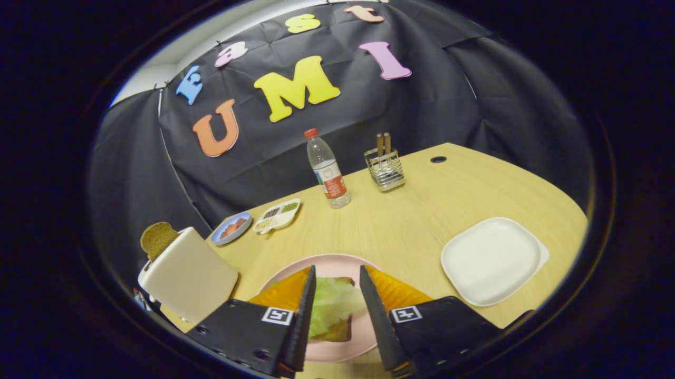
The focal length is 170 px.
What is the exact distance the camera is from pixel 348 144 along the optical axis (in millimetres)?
762

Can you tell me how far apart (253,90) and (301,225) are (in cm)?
79.2

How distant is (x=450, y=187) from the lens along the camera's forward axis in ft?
1.11

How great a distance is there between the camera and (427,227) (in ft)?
0.85

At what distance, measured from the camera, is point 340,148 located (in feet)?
2.52

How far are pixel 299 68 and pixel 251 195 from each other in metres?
0.80

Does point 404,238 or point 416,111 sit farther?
point 416,111

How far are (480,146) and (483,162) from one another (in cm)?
51.2

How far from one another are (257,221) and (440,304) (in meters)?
0.64

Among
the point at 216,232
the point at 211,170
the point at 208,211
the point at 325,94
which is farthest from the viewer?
the point at 208,211

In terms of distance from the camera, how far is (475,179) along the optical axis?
0.32 meters

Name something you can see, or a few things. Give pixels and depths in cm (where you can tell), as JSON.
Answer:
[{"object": "wooden table", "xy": [411, 210], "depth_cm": 32.5}, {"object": "toaster slice", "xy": [158, 239]}]

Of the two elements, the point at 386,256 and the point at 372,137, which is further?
the point at 372,137

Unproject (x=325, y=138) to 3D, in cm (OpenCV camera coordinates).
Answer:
(-8.0, -28.6, 74.5)

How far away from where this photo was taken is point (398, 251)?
0.24 meters

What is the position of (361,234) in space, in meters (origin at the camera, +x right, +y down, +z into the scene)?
(0.036, 0.093, 0.315)

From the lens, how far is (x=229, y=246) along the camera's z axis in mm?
460

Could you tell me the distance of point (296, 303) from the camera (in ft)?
0.26
